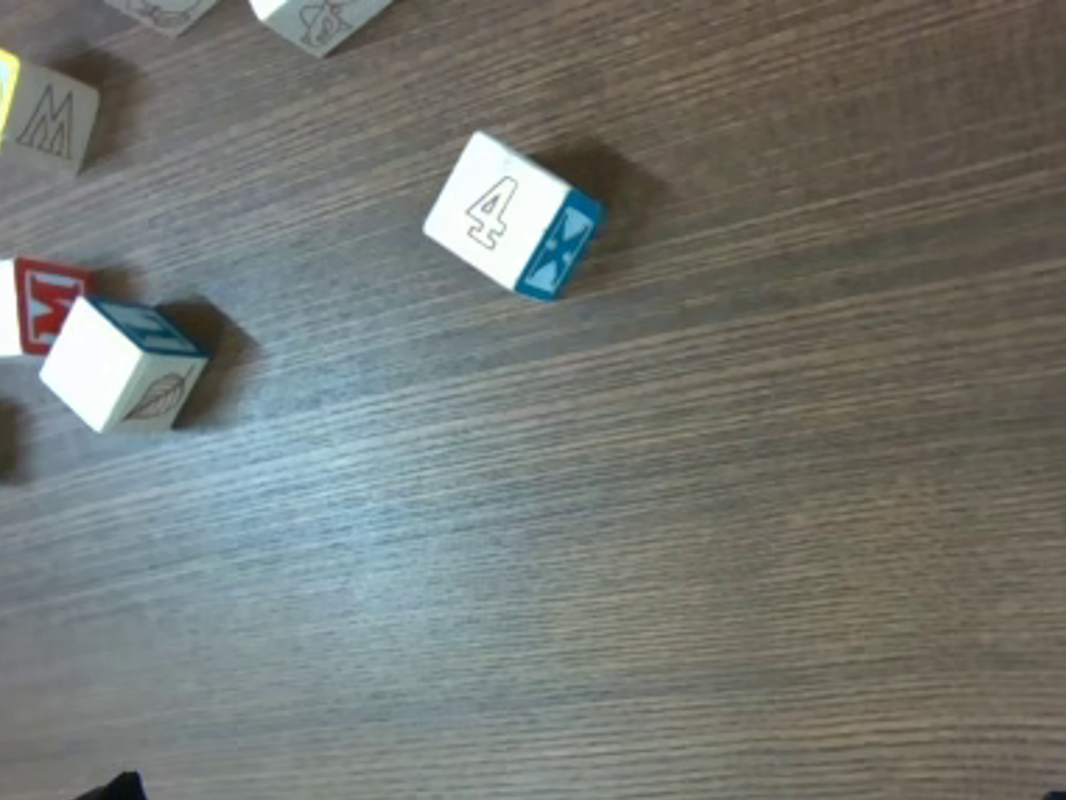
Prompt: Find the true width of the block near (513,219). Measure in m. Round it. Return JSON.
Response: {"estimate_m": 0.04}

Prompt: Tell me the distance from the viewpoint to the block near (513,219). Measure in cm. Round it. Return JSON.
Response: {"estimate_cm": 23}

